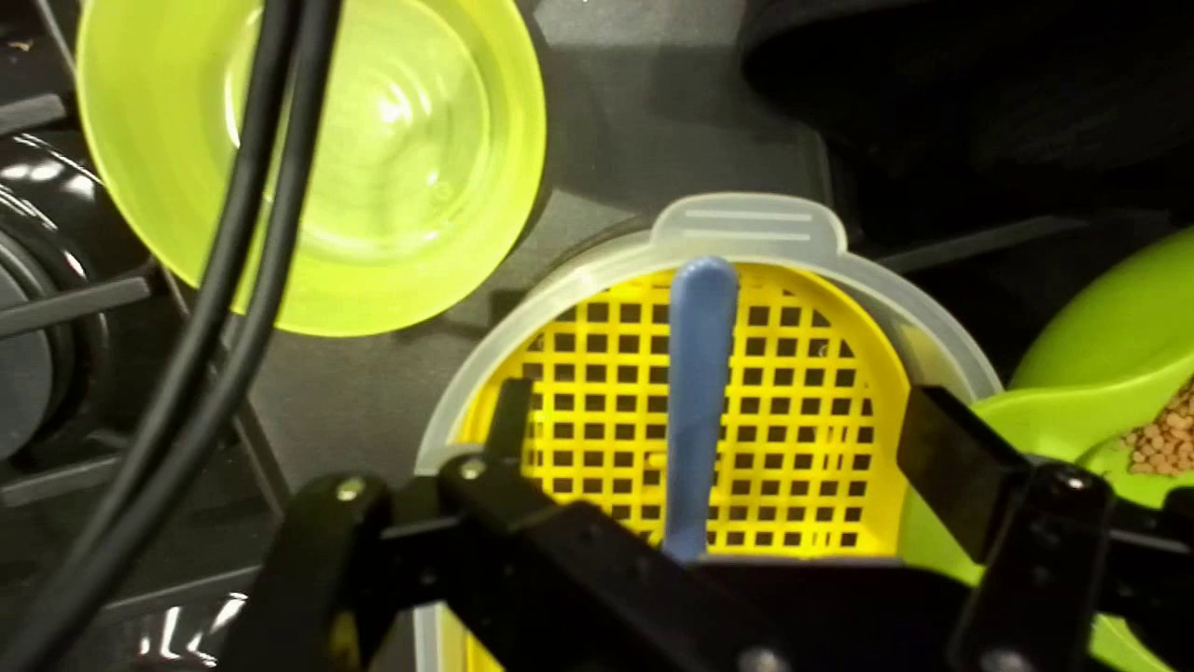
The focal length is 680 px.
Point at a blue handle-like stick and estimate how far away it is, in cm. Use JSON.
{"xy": [700, 391], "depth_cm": 19.2}
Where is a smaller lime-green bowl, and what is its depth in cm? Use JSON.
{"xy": [373, 140], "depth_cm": 22.8}
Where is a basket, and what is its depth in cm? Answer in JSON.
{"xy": [597, 401], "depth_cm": 24.5}
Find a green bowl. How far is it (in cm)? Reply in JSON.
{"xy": [1090, 345], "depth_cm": 19.1}
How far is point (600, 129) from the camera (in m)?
0.23
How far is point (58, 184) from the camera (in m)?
0.27
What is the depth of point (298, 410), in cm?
26.2
